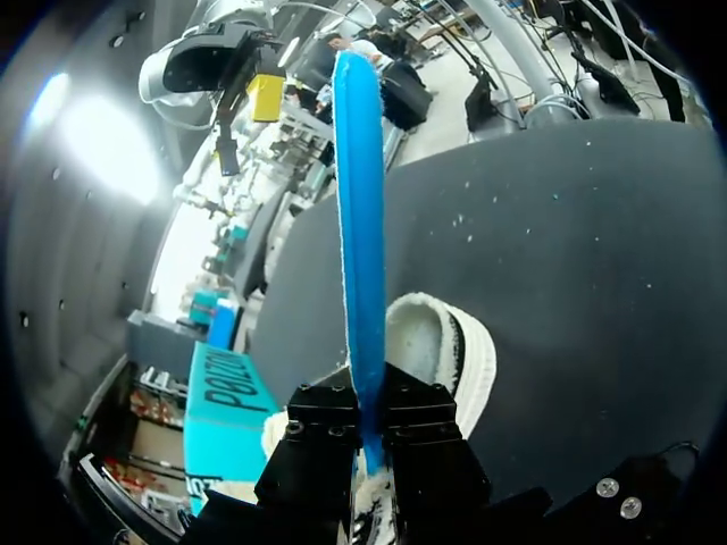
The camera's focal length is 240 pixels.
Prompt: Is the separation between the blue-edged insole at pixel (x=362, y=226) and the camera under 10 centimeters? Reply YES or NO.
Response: YES

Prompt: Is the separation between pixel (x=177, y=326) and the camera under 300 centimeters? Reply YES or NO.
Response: YES

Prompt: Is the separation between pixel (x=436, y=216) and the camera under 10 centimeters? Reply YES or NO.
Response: NO

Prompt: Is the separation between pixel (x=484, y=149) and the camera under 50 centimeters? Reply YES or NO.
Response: YES

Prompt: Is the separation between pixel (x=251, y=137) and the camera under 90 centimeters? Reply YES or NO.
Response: NO

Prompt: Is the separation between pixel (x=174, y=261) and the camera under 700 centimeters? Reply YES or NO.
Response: YES

